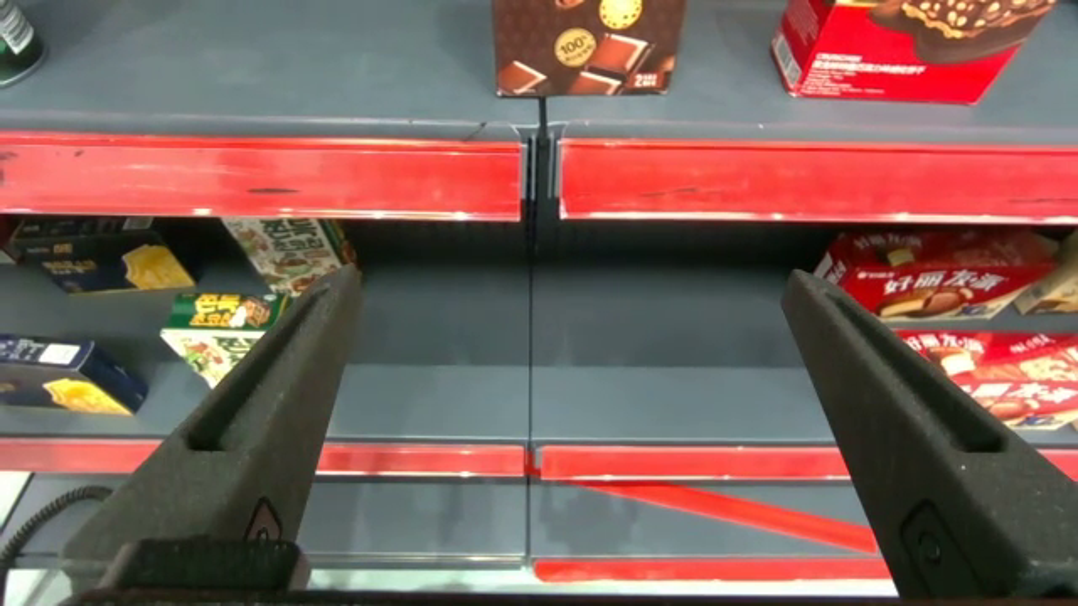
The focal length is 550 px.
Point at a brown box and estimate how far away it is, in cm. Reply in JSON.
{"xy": [578, 47], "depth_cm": 27.1}
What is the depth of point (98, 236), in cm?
64.1
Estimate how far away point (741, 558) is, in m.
0.895
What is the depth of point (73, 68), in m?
0.295
